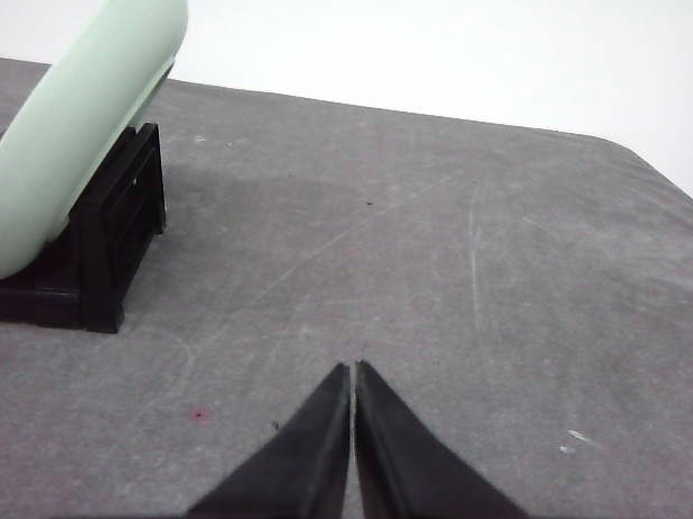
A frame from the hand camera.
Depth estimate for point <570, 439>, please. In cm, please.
Approximately 26.8 centimeters.
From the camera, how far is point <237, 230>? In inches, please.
Point <237, 230> sits about 15.4 inches away.
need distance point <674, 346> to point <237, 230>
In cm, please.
Best guess: 32.0 centimeters.
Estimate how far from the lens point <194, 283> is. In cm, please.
I'd say 33.2 centimeters.
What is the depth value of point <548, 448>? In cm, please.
Close to 26.1 centimeters.
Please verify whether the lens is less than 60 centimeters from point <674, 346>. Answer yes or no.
Yes
